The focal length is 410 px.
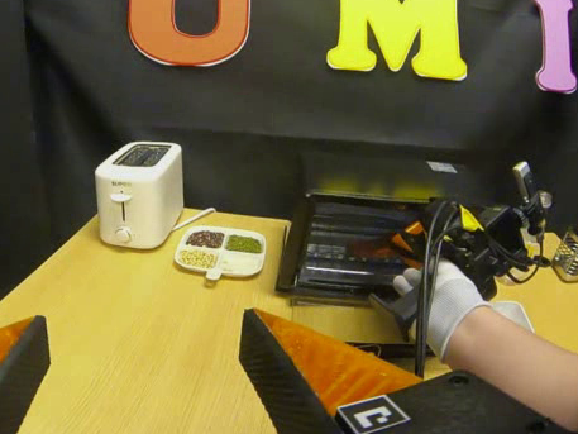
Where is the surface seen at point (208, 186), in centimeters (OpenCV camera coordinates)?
(-18.3, -7.8, 89.9)

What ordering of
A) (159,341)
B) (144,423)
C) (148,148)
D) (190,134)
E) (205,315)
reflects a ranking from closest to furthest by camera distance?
(144,423) → (159,341) → (205,315) → (148,148) → (190,134)

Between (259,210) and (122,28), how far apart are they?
1.833ft

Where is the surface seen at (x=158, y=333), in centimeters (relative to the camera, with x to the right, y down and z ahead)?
(-15.8, 17.9, 49.6)

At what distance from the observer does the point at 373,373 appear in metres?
0.115

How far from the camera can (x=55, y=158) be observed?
845 mm

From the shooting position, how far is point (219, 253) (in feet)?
2.192

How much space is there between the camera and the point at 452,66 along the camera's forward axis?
0.804m

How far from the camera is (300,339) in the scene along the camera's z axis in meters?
0.137

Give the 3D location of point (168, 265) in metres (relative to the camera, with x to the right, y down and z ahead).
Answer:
(-0.193, 0.093, 0.644)

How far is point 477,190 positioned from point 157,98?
0.671 m

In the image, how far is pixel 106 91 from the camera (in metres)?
0.776

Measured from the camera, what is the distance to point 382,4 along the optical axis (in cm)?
74.5

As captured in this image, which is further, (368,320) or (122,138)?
(122,138)

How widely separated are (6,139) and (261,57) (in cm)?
59.4

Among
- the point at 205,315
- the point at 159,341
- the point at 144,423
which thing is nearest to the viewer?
the point at 144,423

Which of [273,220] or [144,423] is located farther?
[273,220]

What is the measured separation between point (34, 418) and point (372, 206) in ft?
1.615

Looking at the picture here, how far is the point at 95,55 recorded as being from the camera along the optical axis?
0.730 m

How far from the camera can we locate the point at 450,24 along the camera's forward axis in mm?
766

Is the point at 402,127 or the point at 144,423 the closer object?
the point at 144,423

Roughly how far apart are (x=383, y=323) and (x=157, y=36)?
757mm

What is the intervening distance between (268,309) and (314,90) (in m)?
0.512
